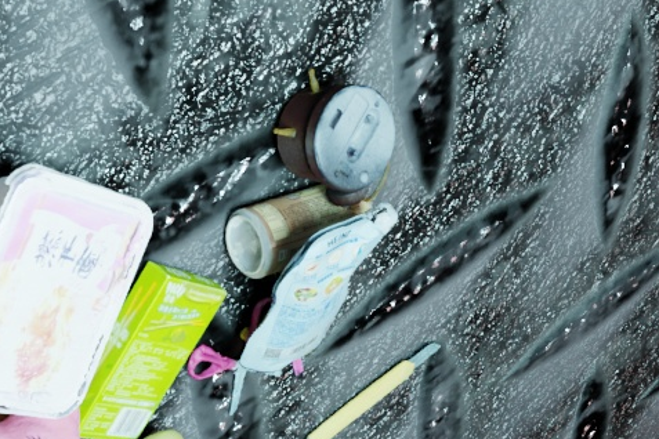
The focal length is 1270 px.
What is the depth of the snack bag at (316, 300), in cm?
103.9
